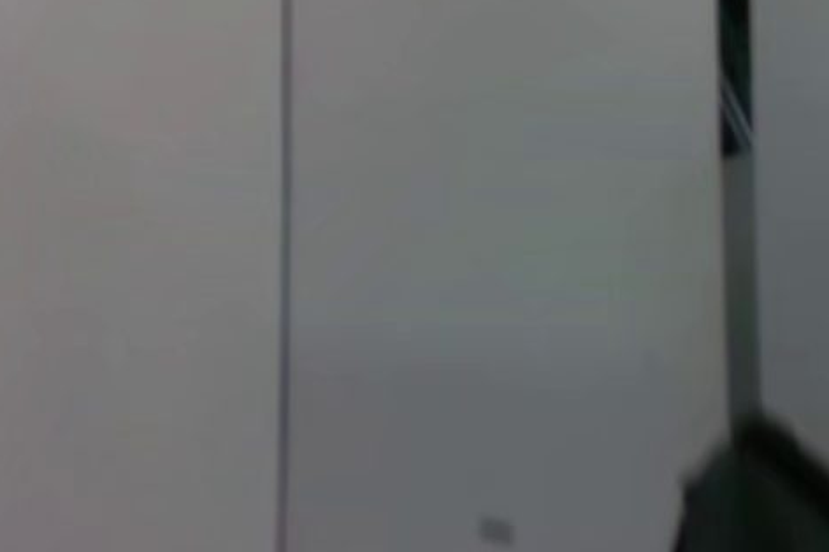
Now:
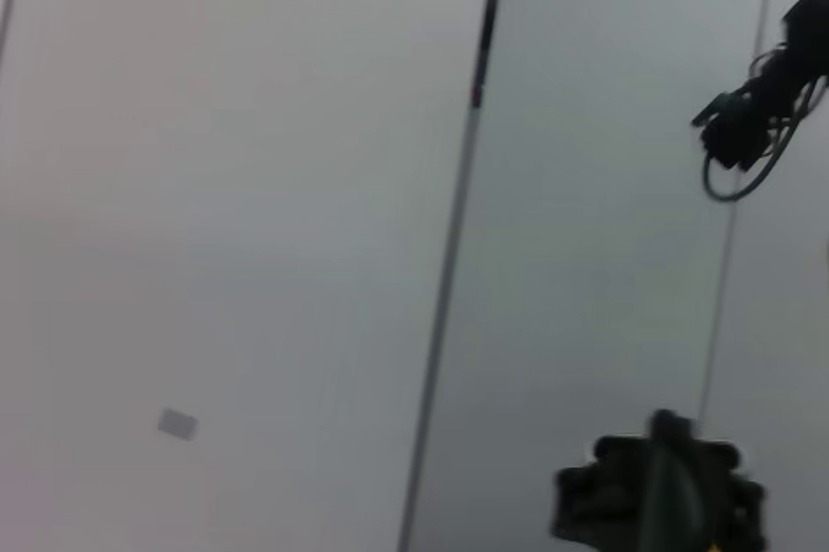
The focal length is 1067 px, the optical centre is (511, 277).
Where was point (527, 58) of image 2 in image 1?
[792, 91]
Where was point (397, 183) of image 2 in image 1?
[659, 259]
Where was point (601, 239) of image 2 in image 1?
out of view
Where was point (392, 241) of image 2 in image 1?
[664, 318]
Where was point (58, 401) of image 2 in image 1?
[382, 523]
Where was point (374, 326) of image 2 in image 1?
[662, 407]
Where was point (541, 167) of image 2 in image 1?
[828, 200]
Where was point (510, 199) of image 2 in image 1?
[800, 239]
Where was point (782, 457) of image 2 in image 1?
out of view
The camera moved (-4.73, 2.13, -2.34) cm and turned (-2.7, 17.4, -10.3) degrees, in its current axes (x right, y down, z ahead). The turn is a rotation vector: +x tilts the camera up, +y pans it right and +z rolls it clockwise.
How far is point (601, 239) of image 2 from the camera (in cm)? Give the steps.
Match in image 1: out of view, so can't triangulate
Estimated depth ≈ 149.9 cm
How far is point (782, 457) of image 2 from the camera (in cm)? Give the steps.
Match in image 1: out of view, so can't triangulate
Estimated depth ≈ 152.0 cm
